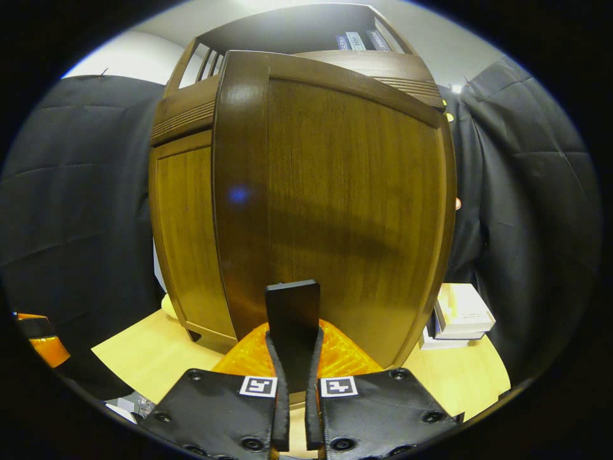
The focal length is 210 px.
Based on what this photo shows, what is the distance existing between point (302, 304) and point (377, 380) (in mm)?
65

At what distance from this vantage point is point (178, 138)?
0.306 meters

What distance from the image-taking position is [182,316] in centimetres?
40.7

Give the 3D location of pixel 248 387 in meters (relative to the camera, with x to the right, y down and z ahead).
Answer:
(-0.021, 0.069, 0.055)

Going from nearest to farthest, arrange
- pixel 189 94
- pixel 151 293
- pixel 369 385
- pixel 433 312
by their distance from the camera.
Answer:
pixel 369 385
pixel 189 94
pixel 433 312
pixel 151 293

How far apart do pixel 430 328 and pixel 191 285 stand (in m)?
0.658

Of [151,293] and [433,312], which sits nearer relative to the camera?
[433,312]

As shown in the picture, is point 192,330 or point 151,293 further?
point 151,293

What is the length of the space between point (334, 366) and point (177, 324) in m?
0.663

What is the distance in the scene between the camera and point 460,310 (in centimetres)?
42.4

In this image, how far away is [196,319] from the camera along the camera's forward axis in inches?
15.64

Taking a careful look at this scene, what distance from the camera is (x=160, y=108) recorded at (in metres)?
0.303

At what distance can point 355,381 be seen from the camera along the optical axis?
0.060m

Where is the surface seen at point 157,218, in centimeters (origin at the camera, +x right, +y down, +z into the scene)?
(-30.8, -3.0, 34.5)

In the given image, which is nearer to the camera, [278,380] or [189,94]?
[278,380]

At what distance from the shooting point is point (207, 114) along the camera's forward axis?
28.1 cm

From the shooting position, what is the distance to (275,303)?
0.106 m

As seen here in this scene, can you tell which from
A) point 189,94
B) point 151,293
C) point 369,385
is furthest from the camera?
point 151,293

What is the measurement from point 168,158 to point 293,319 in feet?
1.313

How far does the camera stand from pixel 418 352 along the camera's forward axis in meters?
0.413

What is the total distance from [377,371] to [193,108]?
0.474m

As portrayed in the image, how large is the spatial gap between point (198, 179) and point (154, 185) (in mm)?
131

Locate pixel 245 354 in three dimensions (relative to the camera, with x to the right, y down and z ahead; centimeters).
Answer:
(-3.1, 7.5, 8.6)
